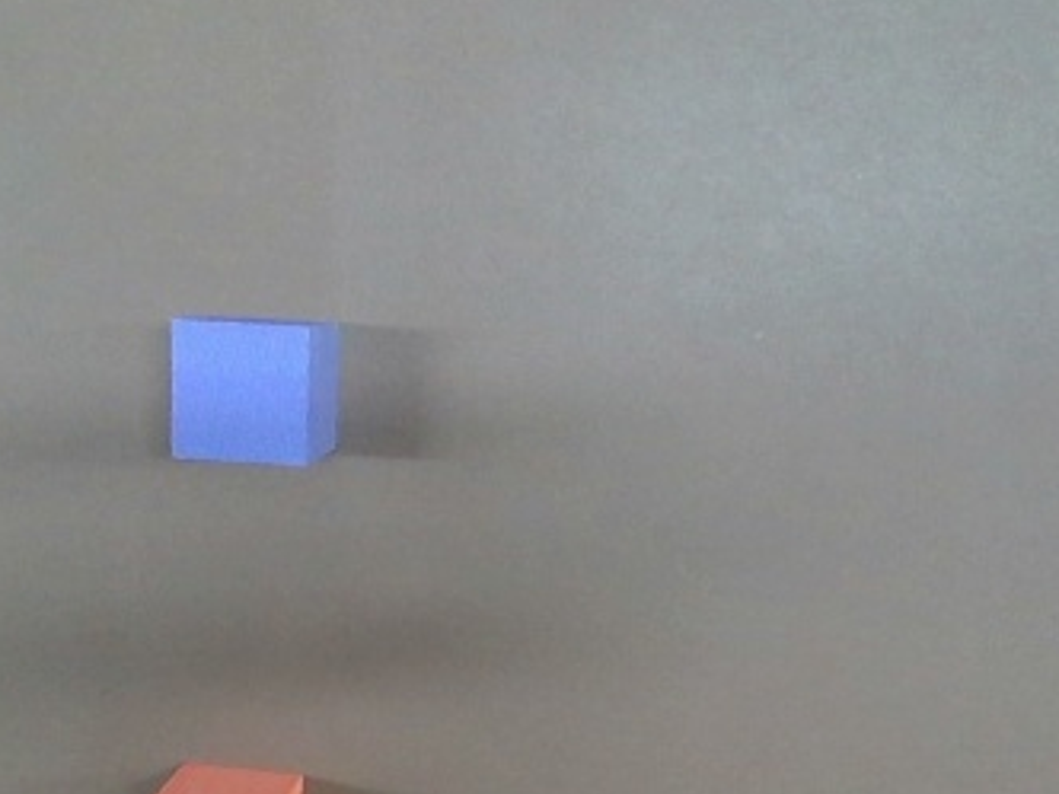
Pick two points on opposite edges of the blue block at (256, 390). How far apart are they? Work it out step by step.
Physical size: about 5.9 cm
Endpoints: (256, 320), (256, 460)
Size in the image = 460 - 320 = 140 px
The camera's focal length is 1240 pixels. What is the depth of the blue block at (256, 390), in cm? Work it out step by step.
Depth = focal length * physical size / size in the image = 1240 * 5.9 / 140 = 52.3 cm
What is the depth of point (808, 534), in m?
0.582
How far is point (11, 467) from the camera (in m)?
0.599
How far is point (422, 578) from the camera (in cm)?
59.9
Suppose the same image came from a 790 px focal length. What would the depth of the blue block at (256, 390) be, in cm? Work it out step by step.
Depth = focal length * physical size / size in the image = 790 * 5.9 / 140 = 33.3 cm
